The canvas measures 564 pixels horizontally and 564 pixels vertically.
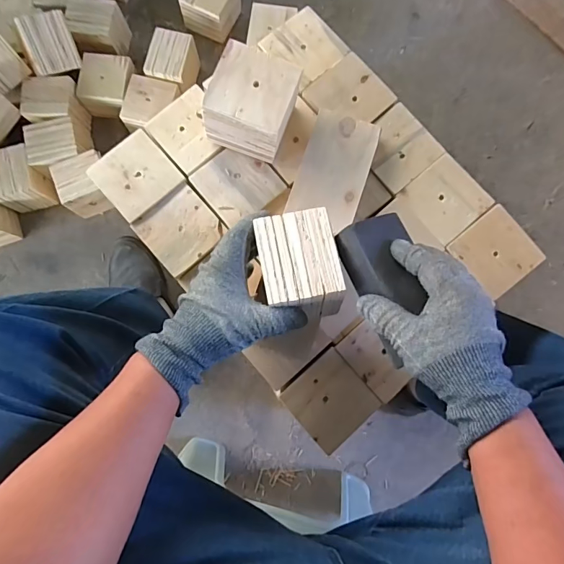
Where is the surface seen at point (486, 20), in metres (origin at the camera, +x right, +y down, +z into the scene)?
(0.442, -0.565, 0.891)

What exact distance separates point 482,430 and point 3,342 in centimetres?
39.8

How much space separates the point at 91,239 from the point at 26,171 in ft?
0.54

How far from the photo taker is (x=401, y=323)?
352 millimetres

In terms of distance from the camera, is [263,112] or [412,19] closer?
[263,112]

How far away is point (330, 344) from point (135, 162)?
0.34 m

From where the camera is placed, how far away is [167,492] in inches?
14.29

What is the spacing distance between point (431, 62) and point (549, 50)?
25.3cm

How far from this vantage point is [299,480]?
2.505 feet

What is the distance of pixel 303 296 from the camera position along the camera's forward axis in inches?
15.17

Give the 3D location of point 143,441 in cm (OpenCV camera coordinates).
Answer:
(-11.2, 12.9, 33.1)

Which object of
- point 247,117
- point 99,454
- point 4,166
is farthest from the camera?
point 4,166

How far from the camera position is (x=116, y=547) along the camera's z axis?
0.31m

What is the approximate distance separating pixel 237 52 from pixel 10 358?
1.283ft

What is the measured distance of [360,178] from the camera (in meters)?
0.51

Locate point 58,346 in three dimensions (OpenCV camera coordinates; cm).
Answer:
(-22.0, 6.3, 40.5)

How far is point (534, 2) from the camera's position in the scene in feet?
2.83

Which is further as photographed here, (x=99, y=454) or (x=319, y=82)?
(x=319, y=82)

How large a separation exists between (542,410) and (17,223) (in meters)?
0.92

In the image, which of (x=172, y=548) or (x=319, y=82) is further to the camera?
(x=319, y=82)

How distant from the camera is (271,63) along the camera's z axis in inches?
18.53

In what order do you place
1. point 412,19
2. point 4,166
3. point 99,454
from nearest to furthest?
1. point 99,454
2. point 4,166
3. point 412,19

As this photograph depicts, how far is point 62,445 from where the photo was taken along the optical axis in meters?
0.31
